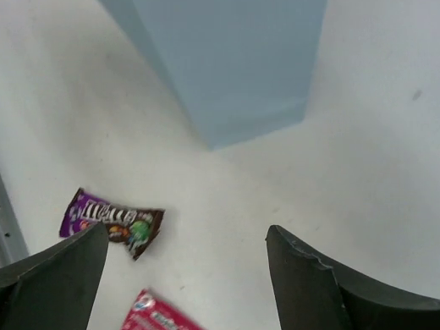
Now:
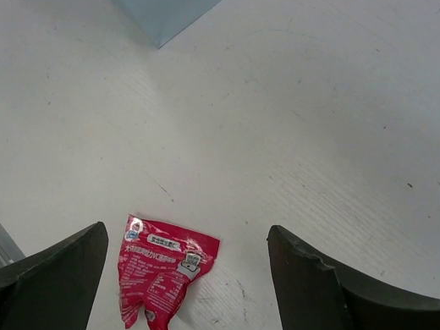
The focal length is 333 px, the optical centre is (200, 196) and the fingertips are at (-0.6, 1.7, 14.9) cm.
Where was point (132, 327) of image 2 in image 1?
out of view
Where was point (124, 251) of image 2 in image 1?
[129, 319]
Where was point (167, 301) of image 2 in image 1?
out of view
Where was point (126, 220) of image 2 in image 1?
[138, 293]
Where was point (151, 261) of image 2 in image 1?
out of view
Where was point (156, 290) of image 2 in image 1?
out of view
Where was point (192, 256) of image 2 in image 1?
out of view
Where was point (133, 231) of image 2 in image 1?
[141, 303]
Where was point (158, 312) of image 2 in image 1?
out of view
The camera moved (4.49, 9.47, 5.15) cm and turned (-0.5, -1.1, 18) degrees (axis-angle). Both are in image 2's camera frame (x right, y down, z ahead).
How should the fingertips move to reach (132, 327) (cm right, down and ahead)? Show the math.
In image 1: out of view, so can't triangulate
Depth by eye ≈ 31.0 cm
Right of the camera ≈ -6.4 cm
Down from the camera ≈ 12.4 cm
From the fingertips = (right, down, depth) − fingertips = (-6.4, 12.4, 31.0) − (-0.6, 1.7, 14.9) = (-5.8, 10.7, 16.1) cm
If I closed now, would that point be between the fingertips? no
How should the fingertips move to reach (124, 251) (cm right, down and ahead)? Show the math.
In image 1: (129, 319)
Lens distortion: small
Corrected for the turn = (129, 319) rotated by (0.5, 1.1, -18) degrees = (176, 330)
Disparity in y = 330 − 251 = 79 px
Pixels from centre = 330 − 196 = 134 px
Depth = (focal length × move down − pixels from centre × move ahead) ÷ disparity = (333 × 9.47 − 134 × 5.15) ÷ 79 = (3153.51 − 690.1) ÷ 79 = 2463.41 ÷ 79 = 31.2 cm
Right of the camera = (x − centre x) × depth ÷ focal length = (124 − 200) × 31.2 ÷ 333 = -7.1 cm
Down from the camera = (y − centre y) × depth ÷ focal length = (251 − 196) × 31.2 ÷ 333 = 5.2 cm
From the fingertips = (right, down, depth) − fingertips = (-7.1, 5.2, 31.2) − (-0.6, 1.7, 14.9) = (-6.5, 3.5, 16.3) cm
If I closed now, would that point be between the fingertips? no
